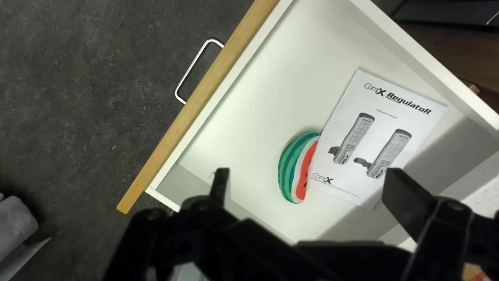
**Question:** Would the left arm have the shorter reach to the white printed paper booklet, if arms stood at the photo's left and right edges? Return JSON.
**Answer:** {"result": "no"}

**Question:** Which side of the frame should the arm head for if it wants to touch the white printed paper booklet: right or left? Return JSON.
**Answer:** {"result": "right"}

